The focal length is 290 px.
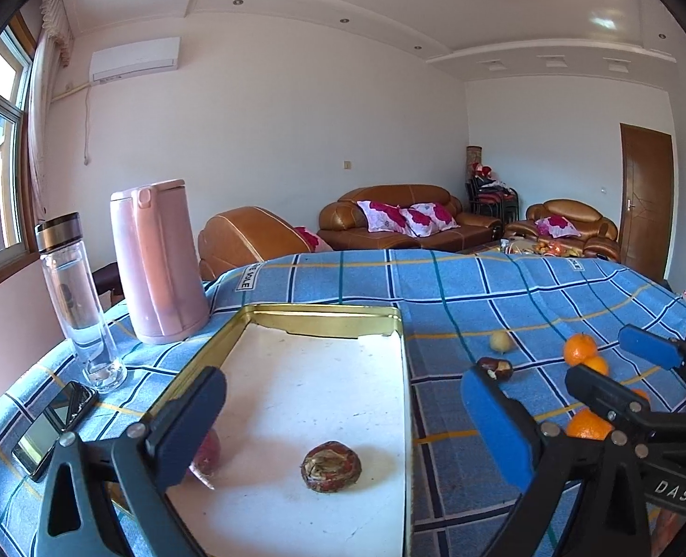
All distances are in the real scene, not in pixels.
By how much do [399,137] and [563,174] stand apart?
2.437 metres

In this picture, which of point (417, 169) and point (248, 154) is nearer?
point (248, 154)

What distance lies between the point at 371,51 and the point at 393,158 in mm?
1444

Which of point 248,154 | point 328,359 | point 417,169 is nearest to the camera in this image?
point 328,359

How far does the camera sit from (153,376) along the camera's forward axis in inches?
10.91

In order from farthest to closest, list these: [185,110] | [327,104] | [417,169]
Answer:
[417,169] → [327,104] → [185,110]

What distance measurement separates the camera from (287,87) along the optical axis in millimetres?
2280

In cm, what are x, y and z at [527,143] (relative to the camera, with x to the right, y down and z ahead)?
(274.0, -204.8, 324.3)

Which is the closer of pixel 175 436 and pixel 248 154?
pixel 175 436

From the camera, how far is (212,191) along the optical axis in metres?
2.194

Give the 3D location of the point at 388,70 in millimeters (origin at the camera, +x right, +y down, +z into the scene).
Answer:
(571, -2625, 2854)

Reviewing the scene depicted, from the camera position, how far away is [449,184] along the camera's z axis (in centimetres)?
391.7

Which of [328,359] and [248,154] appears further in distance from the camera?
[248,154]

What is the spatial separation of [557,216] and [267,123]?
11.481 feet

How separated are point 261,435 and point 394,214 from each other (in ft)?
8.313

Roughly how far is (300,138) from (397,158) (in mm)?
1305

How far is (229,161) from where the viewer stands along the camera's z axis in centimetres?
220.8

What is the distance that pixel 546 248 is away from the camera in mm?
1716

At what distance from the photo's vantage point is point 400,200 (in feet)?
9.913

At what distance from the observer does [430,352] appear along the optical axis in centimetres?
31.7

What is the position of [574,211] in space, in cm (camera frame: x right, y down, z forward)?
(296.6, -88.7, 269.1)

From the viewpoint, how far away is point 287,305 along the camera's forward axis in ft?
1.152

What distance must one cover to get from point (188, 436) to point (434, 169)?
4.146 m
